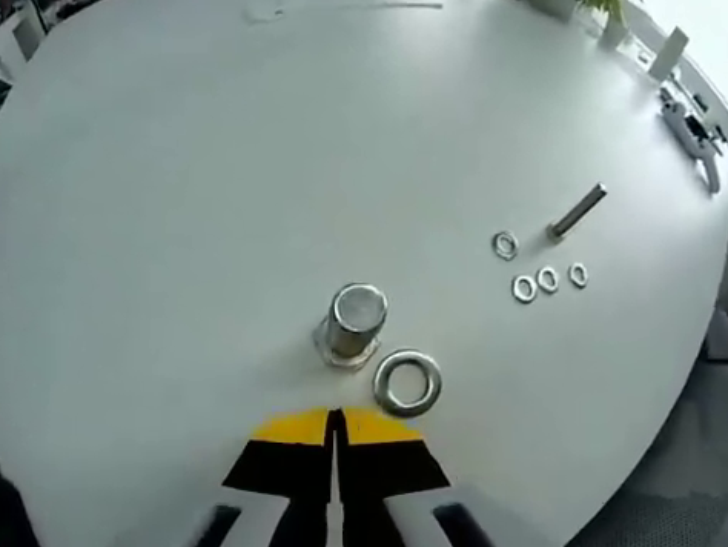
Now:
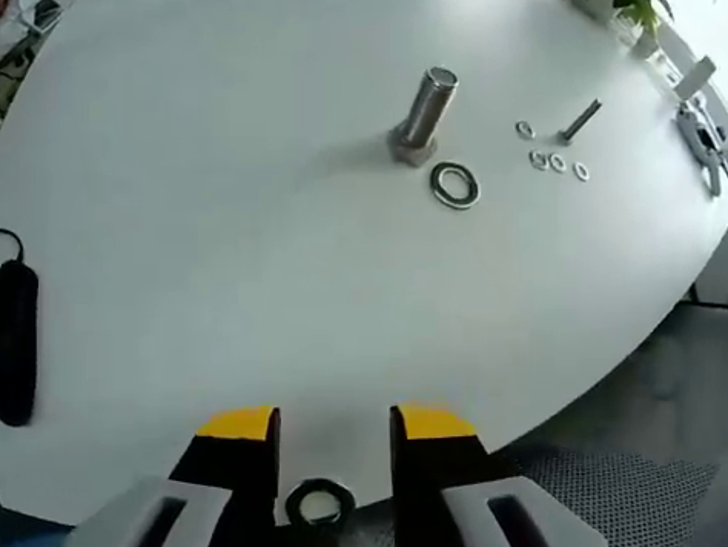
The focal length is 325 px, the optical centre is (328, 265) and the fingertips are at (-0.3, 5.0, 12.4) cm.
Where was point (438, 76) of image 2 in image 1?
[347, 315]
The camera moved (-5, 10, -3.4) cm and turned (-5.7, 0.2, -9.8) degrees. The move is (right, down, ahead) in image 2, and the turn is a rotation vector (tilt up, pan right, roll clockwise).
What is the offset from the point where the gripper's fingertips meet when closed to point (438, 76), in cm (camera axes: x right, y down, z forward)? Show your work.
Same point in image 1: (347, 315)
Lens distortion: too large to triangulate
Depth ≈ 13.7 cm
Right of the camera ≈ 5.5 cm
Down from the camera ≈ -9.6 cm
Offset = (right, down, depth) − fingertips = (5.5, -9.6, 13.7) − (-0.3, 5.0, 12.4) = (5.8, -14.6, 1.3) cm
Is that point where the fingertips would close? no
